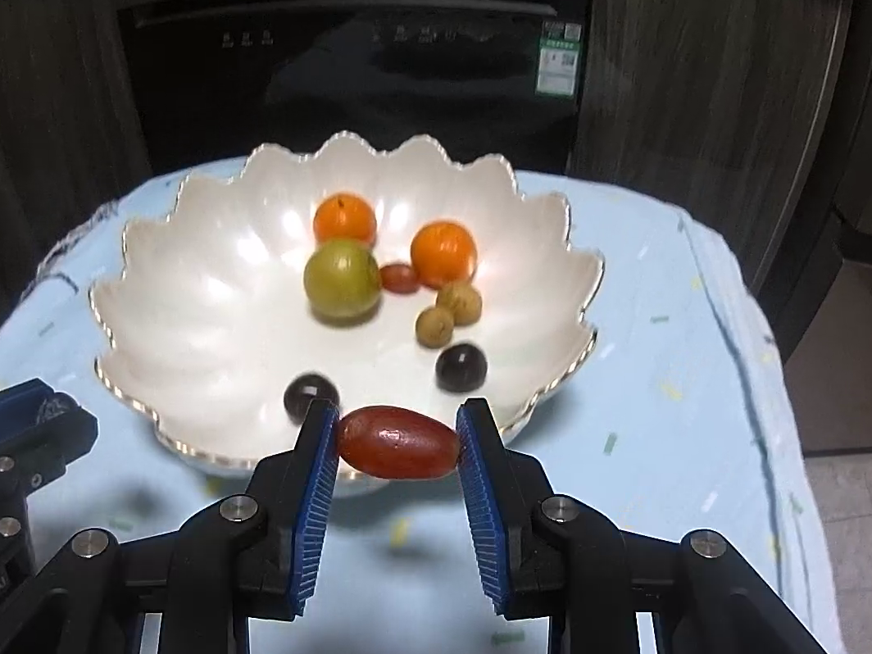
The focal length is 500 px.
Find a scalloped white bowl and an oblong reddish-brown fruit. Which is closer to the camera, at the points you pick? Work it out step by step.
Scalloped white bowl: at (209, 324), depth ~ 30.6 cm
Oblong reddish-brown fruit: at (387, 442), depth ~ 11.1 cm
Compare the depths: 11.1 < 30.6
Answer: oblong reddish-brown fruit
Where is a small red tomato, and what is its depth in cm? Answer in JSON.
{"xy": [396, 276], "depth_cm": 32.5}
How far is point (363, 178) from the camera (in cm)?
38.1
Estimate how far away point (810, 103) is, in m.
0.425
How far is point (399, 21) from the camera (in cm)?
49.7
